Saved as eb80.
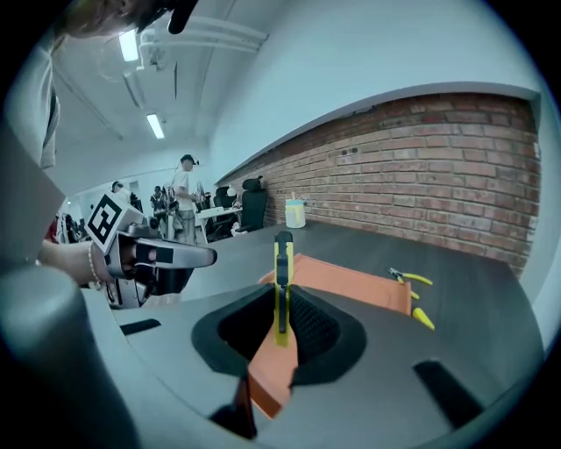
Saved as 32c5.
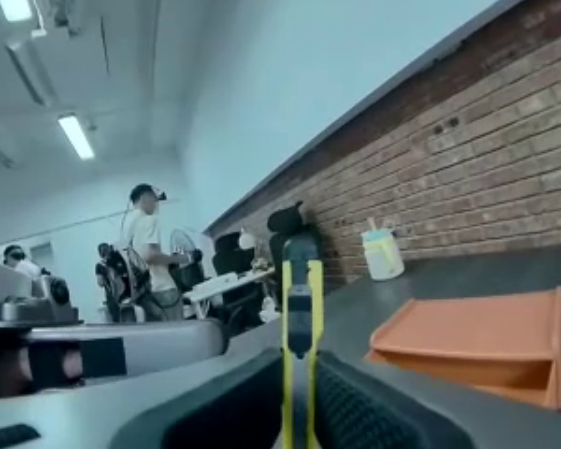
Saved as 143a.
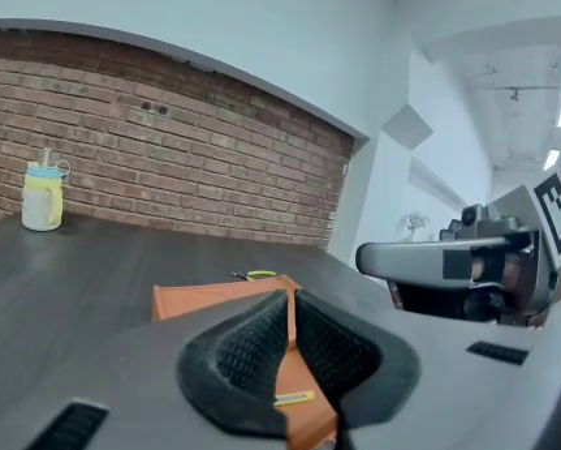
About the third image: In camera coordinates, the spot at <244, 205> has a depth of nine hundred twenty-four millimetres.
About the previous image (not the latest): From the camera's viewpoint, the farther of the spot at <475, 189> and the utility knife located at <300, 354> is the spot at <475, 189>.
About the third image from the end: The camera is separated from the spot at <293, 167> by one thousand one hundred thirty-five millimetres.
